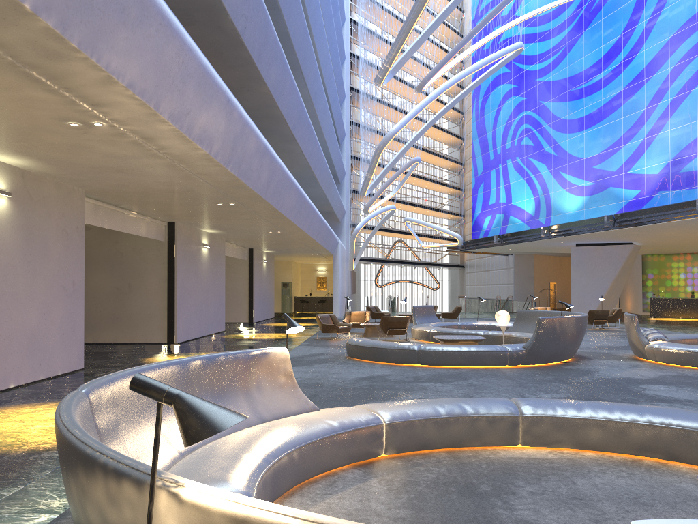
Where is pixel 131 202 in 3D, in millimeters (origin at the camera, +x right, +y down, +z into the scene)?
(-4838, -1768, 13420)

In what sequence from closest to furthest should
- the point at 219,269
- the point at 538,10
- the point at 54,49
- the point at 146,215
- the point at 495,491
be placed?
the point at 495,491 → the point at 54,49 → the point at 146,215 → the point at 219,269 → the point at 538,10

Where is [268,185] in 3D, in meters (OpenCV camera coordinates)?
(-1.69, -2.04, 12.67)

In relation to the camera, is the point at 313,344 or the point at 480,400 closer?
the point at 480,400

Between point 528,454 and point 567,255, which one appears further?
point 567,255

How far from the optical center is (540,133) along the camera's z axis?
1340 inches

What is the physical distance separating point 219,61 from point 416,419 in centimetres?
1100

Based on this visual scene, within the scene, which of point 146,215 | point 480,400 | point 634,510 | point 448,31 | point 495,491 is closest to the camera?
point 634,510

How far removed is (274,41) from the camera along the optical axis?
40.7 ft

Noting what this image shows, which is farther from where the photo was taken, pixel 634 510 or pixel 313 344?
pixel 313 344

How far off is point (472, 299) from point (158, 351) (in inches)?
1807

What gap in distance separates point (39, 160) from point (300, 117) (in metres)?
9.31

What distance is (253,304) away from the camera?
27827mm

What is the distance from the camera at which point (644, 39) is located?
1032 inches

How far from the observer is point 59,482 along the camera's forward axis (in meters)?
4.80

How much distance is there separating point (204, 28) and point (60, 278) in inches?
222

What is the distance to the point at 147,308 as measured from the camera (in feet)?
56.0

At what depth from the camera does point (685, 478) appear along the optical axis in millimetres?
4851

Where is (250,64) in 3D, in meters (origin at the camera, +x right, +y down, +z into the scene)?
(-2.28, -5.05, 13.98)

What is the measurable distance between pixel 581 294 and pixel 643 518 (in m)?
31.5

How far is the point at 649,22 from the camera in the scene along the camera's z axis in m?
25.9

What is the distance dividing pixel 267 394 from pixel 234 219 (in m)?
11.8

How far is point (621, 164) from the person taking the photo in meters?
27.6
